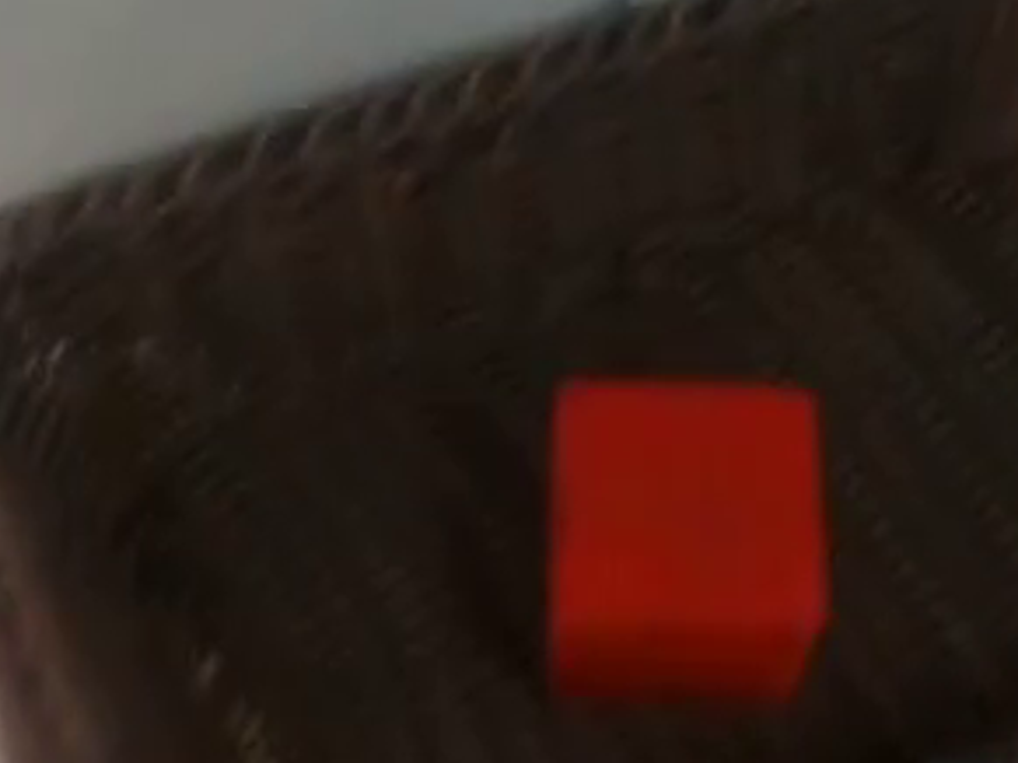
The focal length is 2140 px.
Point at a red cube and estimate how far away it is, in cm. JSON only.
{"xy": [690, 523], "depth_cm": 39.6}
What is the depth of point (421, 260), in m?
0.450
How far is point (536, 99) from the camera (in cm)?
43.9
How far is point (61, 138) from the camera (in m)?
0.415
